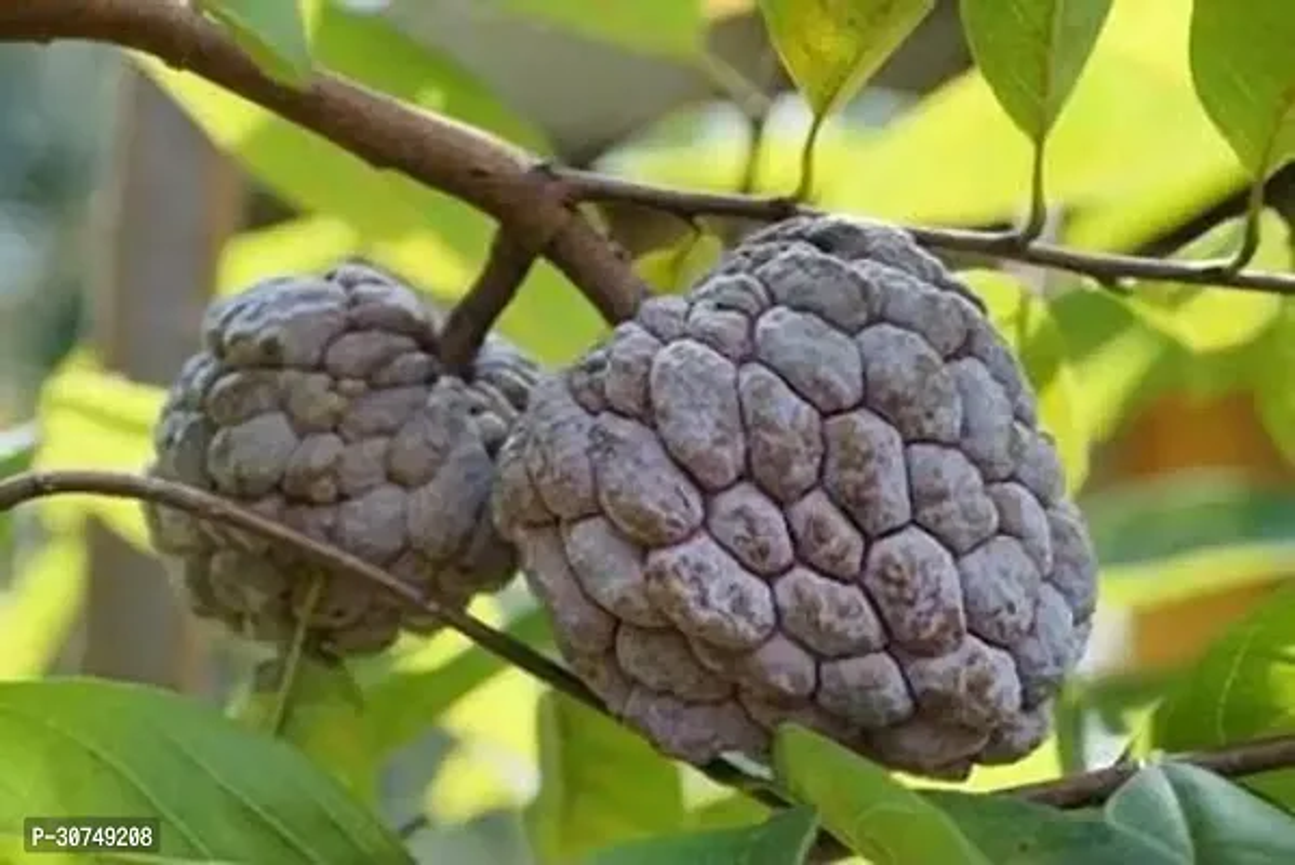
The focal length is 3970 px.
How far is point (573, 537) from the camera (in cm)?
52.7
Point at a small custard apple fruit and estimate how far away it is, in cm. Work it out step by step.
Pixel: (805, 511)
Edges: (537, 390), (1086, 636)
Size in the image = √((1086 − 537)² + (636 − 390)²) = 602 px
Real size ≈ 8.0 cm
Distance = focal length × real size ÷ size in the image = 3970 × 8.0 ÷ 602 = 52.8 cm
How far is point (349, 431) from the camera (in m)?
0.58
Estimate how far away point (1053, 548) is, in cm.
54.1
